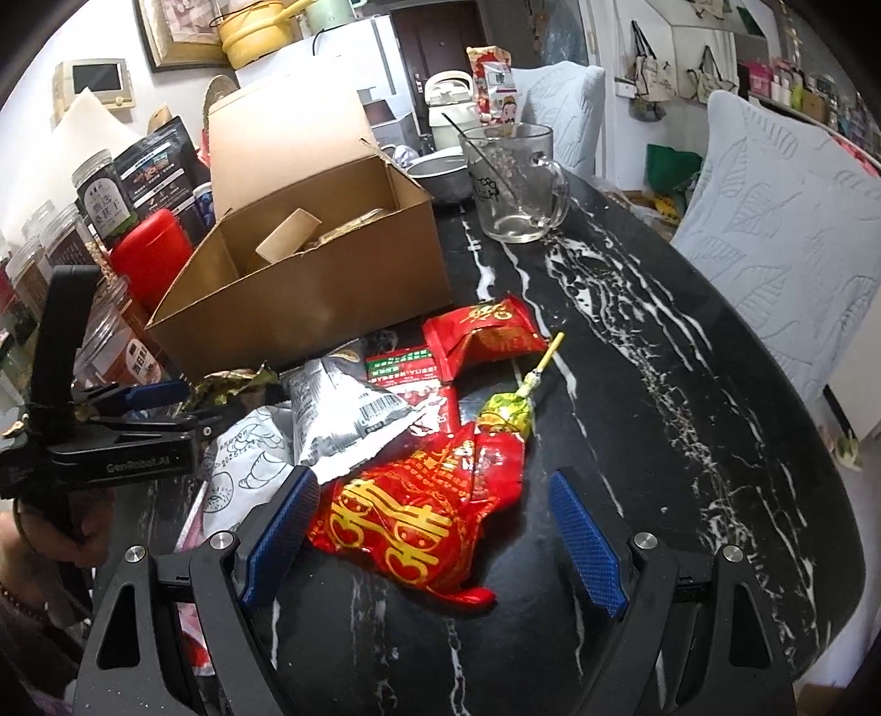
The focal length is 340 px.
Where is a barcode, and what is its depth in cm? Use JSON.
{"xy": [371, 411], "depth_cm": 16.3}
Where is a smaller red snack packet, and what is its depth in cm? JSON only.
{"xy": [466, 336], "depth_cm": 19.6}
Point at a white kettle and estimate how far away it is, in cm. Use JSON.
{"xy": [447, 90], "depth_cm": 46.1}
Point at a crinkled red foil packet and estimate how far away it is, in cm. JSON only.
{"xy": [414, 513], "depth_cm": 12.1}
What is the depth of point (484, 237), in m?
0.327
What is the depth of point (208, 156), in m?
0.333
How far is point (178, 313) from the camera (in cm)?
18.8
